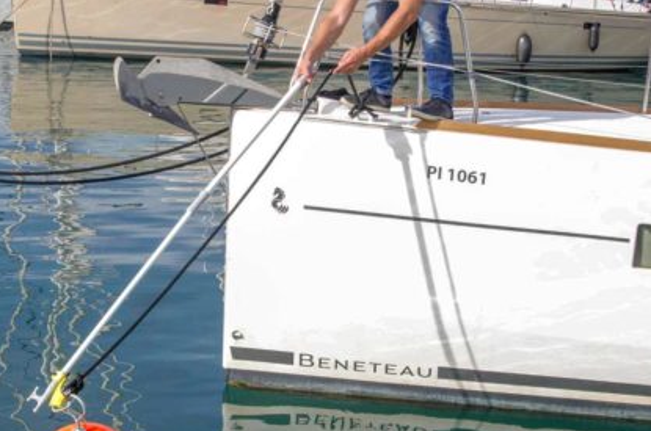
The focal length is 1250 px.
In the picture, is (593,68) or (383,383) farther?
(593,68)

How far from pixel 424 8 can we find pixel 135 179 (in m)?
5.94

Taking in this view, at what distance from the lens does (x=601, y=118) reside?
7718 mm

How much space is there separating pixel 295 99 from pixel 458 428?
6.23 ft

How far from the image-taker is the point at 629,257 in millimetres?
6161

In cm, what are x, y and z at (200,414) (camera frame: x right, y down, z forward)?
(-65, 103, 646)

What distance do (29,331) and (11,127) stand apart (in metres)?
8.33

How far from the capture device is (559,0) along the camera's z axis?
28833mm

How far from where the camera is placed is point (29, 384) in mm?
6725

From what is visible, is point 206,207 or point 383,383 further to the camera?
point 206,207

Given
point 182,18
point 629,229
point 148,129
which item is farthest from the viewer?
point 182,18

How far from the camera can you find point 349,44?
26142 mm

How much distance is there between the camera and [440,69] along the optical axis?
676cm

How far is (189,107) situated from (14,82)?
4.10 meters

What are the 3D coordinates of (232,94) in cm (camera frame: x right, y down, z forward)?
(-50, -65, 688)

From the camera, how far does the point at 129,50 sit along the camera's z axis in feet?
83.9

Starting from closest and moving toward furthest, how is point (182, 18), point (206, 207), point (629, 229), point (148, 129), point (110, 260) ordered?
point (629, 229)
point (110, 260)
point (206, 207)
point (148, 129)
point (182, 18)

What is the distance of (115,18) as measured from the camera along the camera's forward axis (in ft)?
83.0

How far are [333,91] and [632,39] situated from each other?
77.4 ft

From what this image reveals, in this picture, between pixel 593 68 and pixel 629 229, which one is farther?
pixel 593 68

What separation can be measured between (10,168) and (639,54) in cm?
1993

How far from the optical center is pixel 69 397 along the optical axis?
5751 mm

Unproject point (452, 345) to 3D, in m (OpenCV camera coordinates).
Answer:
(0.66, 0.68, 6.48)
